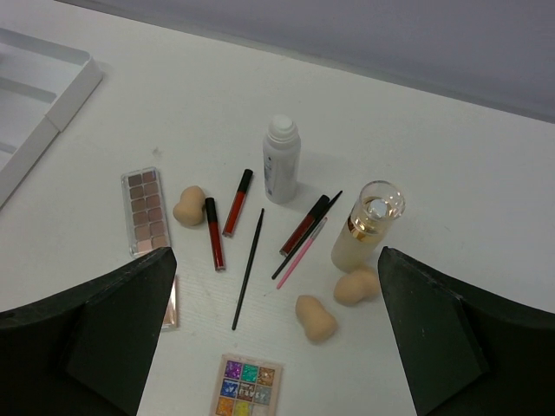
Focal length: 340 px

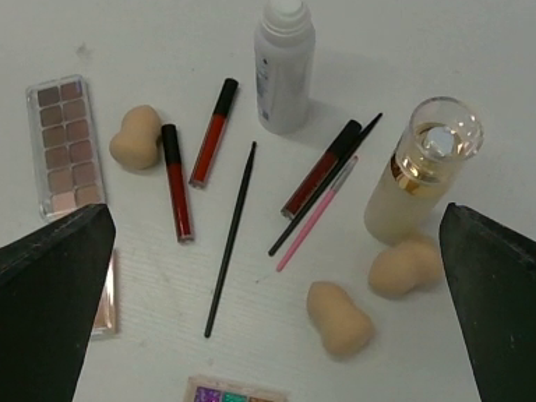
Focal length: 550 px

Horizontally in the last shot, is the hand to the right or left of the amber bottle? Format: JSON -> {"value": "left"}
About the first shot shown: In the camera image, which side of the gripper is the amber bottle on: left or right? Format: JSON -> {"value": "right"}
